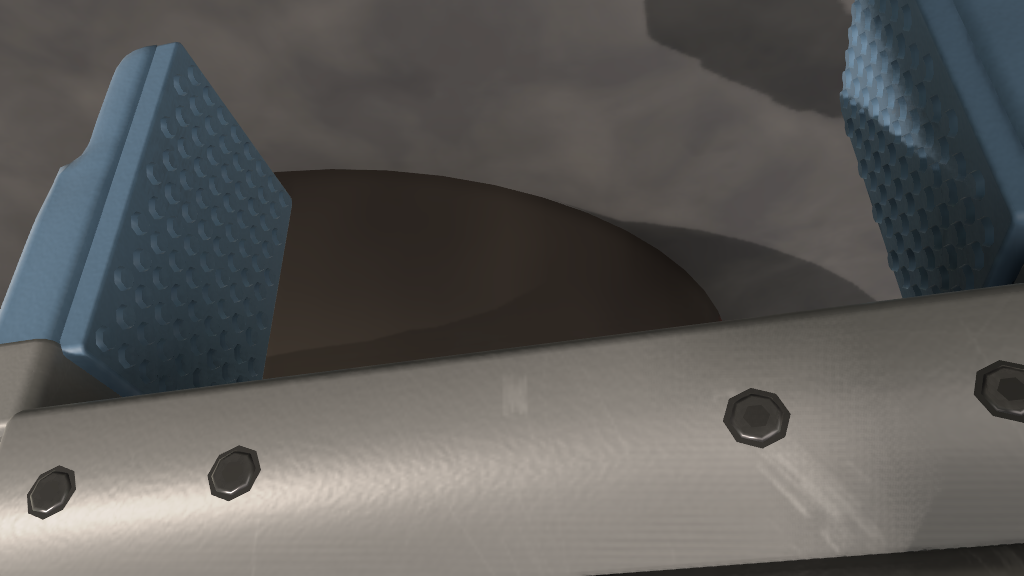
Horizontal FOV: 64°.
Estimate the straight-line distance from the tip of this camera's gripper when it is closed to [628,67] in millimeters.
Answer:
134

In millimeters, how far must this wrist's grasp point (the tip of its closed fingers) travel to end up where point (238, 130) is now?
47

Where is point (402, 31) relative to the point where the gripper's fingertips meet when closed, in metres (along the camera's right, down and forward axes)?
(-0.034, -0.042, 0.113)

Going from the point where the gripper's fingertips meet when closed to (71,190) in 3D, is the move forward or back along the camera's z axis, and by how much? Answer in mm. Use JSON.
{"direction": "back", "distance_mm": 21}

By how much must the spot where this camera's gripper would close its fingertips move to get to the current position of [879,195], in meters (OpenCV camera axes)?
(0.049, 0.020, -0.012)

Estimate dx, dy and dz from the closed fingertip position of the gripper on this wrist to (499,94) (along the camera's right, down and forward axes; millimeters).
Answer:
(-6, -28, 134)

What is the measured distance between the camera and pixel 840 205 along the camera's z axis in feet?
1.01

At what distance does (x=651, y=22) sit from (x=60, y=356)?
0.19m

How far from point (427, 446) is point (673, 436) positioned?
0.065 feet

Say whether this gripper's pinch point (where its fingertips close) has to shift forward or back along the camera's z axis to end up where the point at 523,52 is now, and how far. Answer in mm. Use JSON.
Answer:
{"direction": "forward", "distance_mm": 120}

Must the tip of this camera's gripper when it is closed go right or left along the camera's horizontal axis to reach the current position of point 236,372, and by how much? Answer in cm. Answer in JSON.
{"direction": "left", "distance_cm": 4.3}

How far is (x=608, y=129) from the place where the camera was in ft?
0.90

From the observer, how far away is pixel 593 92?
0.26 metres

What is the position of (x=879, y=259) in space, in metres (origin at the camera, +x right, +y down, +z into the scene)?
(0.151, -0.012, 0.339)

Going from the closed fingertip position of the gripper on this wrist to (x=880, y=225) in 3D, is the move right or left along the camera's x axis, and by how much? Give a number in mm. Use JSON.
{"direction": "right", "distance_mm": 51}

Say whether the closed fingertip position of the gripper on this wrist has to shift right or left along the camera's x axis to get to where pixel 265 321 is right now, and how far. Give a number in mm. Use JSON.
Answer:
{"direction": "left", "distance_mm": 42}

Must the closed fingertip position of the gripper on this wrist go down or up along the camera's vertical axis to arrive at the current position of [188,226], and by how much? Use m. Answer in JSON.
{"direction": "down", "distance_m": 0.024}

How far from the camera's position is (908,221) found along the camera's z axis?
0.11 m

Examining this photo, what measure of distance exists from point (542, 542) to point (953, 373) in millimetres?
33

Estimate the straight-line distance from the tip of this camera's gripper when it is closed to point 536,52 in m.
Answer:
0.13
